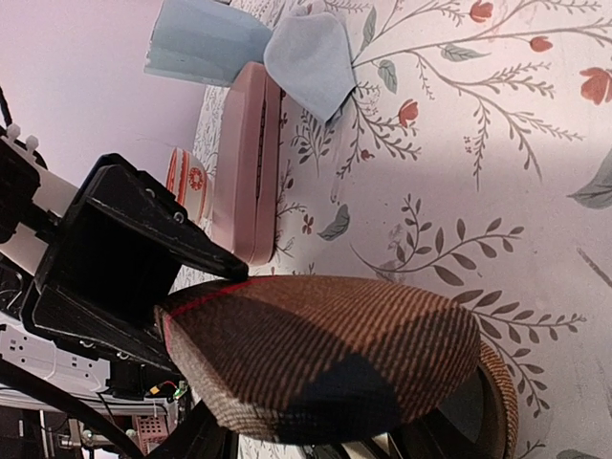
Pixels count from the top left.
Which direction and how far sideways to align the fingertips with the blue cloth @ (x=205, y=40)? 0.085 meters left
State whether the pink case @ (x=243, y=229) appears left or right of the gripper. left
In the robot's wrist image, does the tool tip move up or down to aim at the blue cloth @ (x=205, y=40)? up
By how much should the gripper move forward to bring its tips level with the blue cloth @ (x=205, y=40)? 0.210 meters
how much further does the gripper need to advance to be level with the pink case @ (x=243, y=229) 0.128 meters
